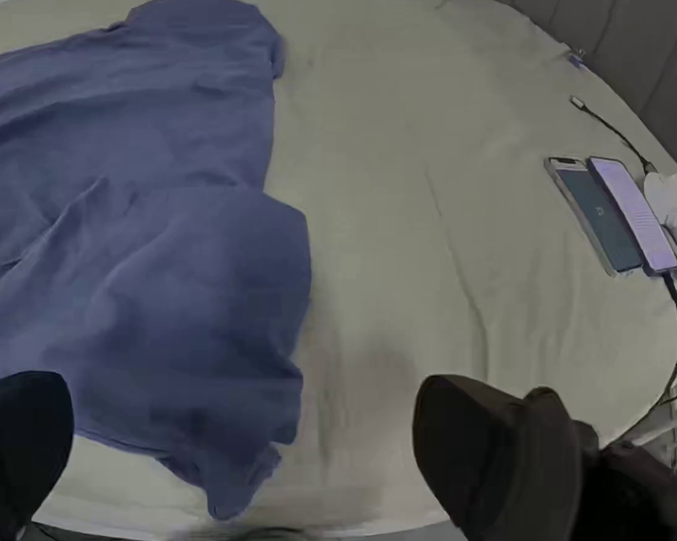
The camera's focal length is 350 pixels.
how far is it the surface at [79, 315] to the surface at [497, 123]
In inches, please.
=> 16.6
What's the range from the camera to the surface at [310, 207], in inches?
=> 9.3
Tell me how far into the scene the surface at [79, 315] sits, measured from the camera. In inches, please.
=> 6.8
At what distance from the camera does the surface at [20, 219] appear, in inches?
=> 6.4
